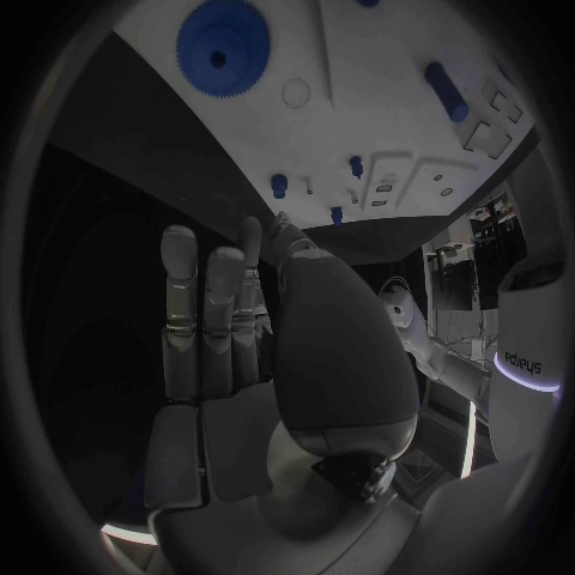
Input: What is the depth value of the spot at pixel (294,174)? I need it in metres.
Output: 0.191 m
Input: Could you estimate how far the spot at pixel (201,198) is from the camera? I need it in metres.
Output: 0.221 m
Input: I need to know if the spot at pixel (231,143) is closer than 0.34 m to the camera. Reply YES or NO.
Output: YES
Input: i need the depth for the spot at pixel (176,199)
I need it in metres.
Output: 0.211 m
